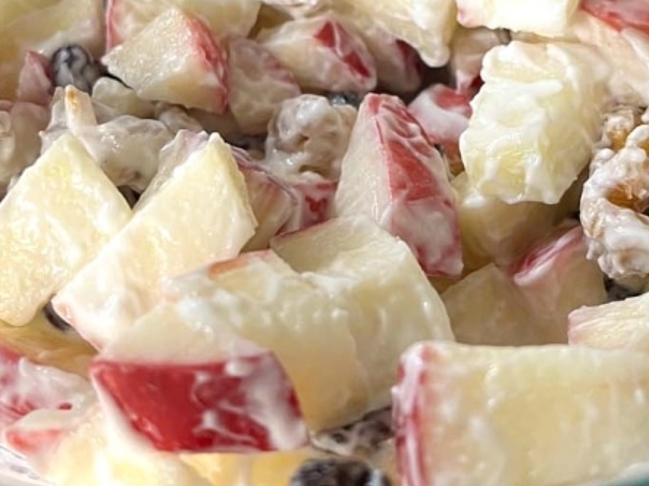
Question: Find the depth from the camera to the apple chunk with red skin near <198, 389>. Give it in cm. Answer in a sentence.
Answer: Looking through the camera, the apple chunk with red skin near <198, 389> is about 19.5 cm away.

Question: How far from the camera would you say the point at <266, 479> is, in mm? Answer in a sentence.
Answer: In camera coordinates, the point at <266, 479> has a depth of 204 mm.

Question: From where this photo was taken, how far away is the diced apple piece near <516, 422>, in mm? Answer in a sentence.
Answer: The z-distance from the camera to the diced apple piece near <516, 422> is 200 mm.

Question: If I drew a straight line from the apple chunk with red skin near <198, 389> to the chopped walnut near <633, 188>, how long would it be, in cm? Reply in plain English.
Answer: Straight-line distance, the apple chunk with red skin near <198, 389> to the chopped walnut near <633, 188>: 6.8 cm.

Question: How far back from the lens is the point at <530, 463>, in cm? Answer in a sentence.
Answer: From the lens, the point at <530, 463> is about 19.9 cm away.

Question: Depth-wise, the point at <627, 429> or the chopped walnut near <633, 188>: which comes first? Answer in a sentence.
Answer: Between the point at <627, 429> and the chopped walnut near <633, 188>, the one more in the foreground is the point at <627, 429>.

